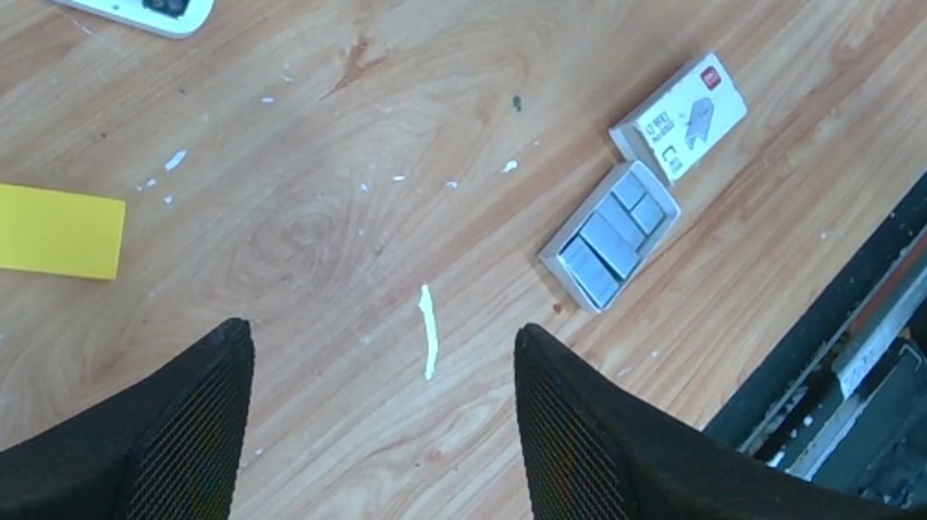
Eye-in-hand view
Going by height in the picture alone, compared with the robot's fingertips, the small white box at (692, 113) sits higher.
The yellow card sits 13.6 cm from the gripper's fingertips.
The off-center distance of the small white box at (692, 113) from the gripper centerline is 12.2 cm to the right.
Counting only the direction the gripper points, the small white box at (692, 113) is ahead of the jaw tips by 16.4 cm.
